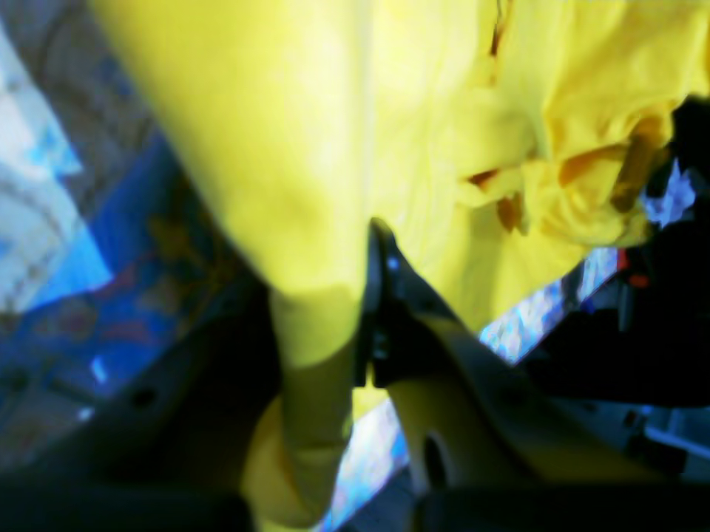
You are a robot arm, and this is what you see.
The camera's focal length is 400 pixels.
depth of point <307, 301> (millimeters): 87
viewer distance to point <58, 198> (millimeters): 101
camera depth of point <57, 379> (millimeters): 108
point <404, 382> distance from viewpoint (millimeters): 94
